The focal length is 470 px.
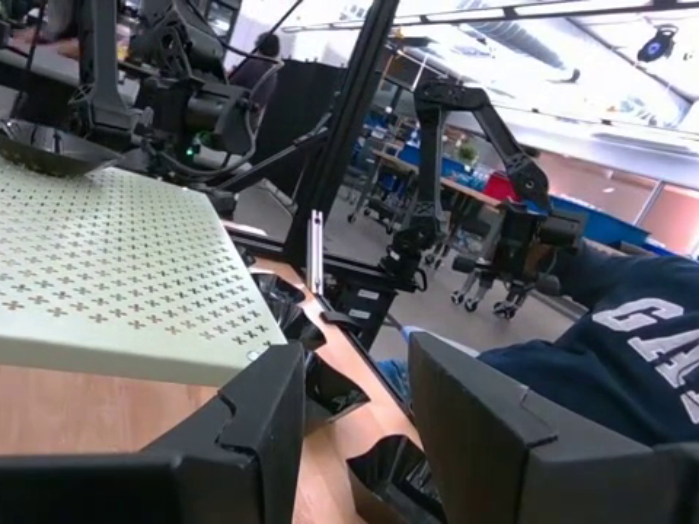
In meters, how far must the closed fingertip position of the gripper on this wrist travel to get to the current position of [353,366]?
0.48

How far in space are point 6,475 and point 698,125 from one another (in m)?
6.18

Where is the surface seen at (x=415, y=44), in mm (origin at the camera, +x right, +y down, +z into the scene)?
(673, -2250, 4956)

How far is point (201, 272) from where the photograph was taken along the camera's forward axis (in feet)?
0.94

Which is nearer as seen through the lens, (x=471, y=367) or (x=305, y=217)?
(x=471, y=367)

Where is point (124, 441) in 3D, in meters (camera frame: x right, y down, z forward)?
(-0.157, 0.126, 0.314)

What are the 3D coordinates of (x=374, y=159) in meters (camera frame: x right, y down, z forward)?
(0.237, -1.002, 4.664)

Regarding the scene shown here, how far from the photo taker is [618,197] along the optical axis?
521.4cm

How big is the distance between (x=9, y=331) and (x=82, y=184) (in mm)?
228

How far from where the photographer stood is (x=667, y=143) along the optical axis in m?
5.03

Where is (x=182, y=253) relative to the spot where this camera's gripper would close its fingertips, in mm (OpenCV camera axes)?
(-110, -25, 190)

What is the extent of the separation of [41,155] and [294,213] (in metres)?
0.53

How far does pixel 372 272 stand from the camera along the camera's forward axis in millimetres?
945

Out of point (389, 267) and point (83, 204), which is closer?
point (83, 204)

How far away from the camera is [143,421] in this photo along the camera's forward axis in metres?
0.34

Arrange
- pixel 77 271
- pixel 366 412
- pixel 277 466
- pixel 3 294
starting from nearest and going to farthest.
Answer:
1. pixel 277 466
2. pixel 3 294
3. pixel 77 271
4. pixel 366 412

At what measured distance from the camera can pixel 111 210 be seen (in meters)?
0.33

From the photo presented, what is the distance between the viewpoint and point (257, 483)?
5.9 centimetres

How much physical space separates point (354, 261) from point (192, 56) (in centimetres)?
51.5

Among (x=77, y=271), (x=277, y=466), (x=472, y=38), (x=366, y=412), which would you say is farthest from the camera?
(x=472, y=38)

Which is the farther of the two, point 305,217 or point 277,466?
point 305,217

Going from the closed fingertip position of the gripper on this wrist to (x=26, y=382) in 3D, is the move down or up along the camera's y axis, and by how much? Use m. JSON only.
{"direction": "down", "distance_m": 0.069}

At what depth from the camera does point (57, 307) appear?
18.7 centimetres

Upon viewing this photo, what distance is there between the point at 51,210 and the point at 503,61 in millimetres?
5454

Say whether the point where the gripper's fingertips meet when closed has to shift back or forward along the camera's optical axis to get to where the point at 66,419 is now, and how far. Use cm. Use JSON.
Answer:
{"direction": "forward", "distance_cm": 19.8}

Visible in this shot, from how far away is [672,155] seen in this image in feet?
16.51
